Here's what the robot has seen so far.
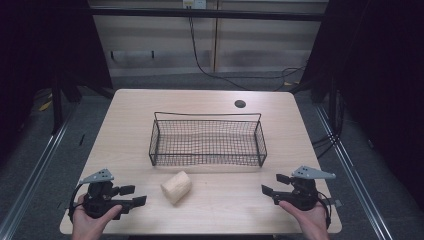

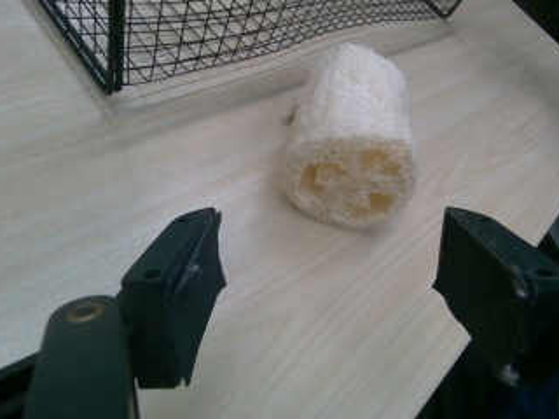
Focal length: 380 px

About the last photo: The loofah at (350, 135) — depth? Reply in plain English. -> The estimated depth of the loofah at (350, 135) from the camera is 0.156 m.
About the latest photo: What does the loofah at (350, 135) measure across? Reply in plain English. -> A gripper closing on the loofah at (350, 135) needs an opening of about 0.059 m.
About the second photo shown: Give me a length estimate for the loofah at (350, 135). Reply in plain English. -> The object referred to as the loofah at (350, 135) is roughly 0.095 m long.
